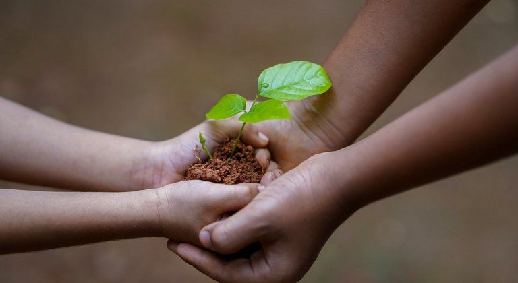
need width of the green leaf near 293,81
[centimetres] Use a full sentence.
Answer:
For the green leaf near 293,81, the width is 3.5 centimeters.
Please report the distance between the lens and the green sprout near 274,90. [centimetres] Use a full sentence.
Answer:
The green sprout near 274,90 is at a depth of 63.3 centimeters.
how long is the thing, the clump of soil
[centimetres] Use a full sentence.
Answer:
The actual length of the clump of soil is close to 6.6 centimeters.
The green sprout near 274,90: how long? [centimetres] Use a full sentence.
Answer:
Taking its longest dimension, the green sprout near 274,90 measures about 12.7 centimeters.
